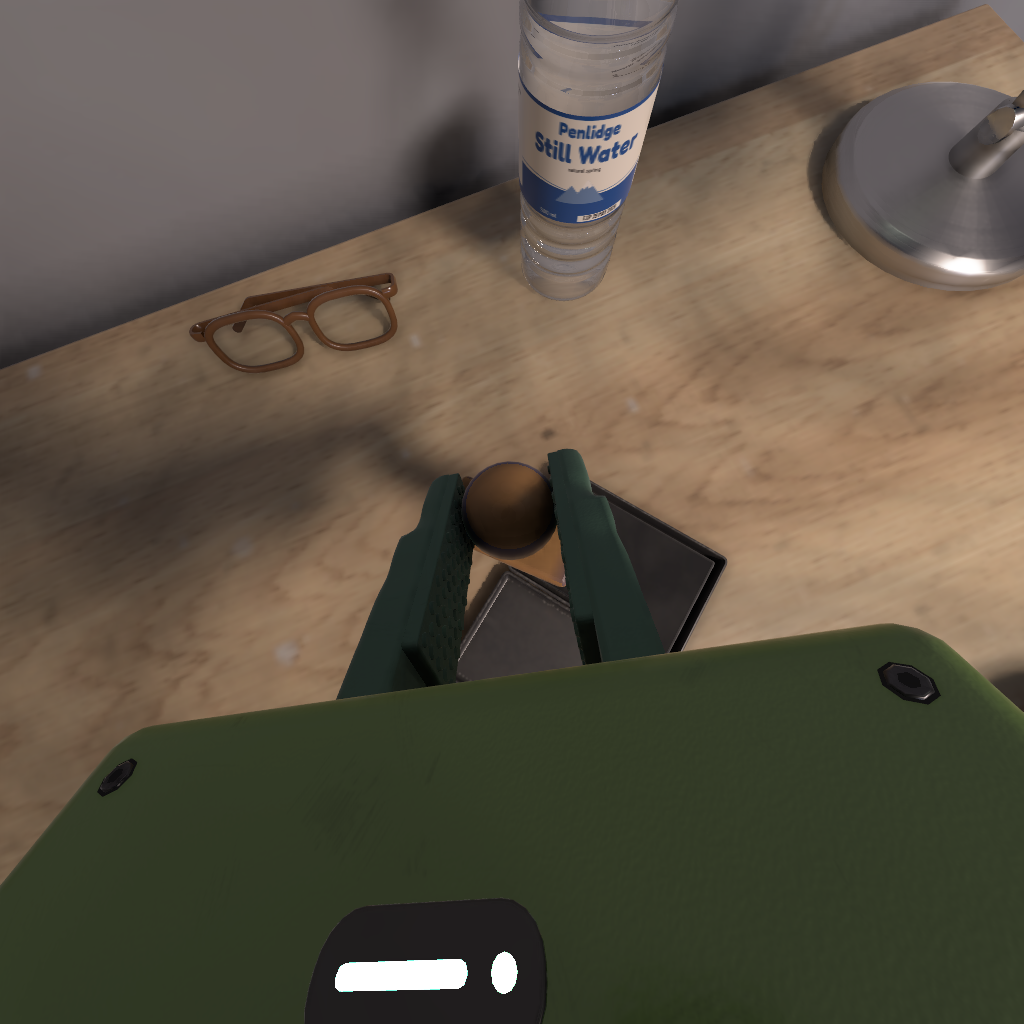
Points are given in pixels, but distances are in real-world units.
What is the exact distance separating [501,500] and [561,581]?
0.07 meters

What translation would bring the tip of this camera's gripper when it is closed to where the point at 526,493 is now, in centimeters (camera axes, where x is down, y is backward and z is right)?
(1.0, 3.6, 0.5)

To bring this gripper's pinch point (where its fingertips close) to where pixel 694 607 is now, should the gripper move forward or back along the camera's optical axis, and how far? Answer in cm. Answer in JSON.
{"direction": "forward", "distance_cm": 7.9}

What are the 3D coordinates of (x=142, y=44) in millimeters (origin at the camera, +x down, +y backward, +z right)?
(-230, -185, -182)

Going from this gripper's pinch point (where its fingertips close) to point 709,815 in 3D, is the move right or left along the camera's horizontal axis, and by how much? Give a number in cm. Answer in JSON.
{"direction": "right", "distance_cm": 1.8}

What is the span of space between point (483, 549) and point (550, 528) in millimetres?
22

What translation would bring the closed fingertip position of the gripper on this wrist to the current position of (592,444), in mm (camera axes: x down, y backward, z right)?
(-30, -108, 55)

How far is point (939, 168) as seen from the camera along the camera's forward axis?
261 millimetres

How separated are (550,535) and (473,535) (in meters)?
0.02

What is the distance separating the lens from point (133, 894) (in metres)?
0.04

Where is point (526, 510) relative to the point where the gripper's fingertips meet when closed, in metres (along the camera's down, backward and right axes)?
(0.015, 0.037, 0.005)

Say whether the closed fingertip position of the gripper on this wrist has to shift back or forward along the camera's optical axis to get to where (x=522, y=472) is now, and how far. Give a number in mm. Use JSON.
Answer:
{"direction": "back", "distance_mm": 32}

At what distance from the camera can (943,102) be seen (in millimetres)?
274

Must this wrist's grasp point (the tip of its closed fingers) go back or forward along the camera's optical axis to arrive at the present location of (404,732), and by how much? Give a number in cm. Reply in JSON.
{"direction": "back", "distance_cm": 10.0}

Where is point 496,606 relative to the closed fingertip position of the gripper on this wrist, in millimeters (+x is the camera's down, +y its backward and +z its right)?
(74, -86, -9)

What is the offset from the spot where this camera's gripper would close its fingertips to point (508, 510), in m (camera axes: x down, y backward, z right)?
(0.015, 0.038, 0.000)

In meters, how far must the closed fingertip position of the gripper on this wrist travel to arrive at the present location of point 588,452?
0.12

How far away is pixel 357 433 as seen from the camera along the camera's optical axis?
0.26m

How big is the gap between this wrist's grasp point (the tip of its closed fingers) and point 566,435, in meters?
0.12

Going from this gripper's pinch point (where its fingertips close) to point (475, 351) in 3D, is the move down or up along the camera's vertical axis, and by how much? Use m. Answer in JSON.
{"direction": "up", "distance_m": 0.099}
